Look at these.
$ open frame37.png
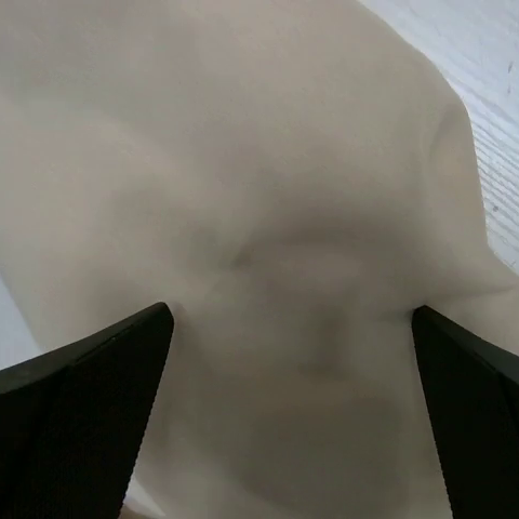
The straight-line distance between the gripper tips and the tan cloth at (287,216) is 3.4 centimeters.
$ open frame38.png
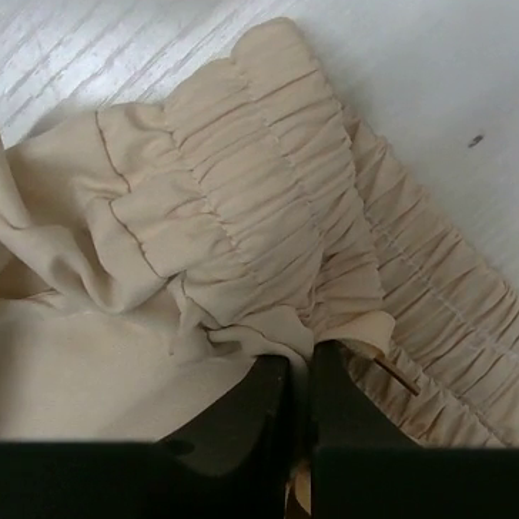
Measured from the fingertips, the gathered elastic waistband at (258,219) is 4.2 centimeters away.
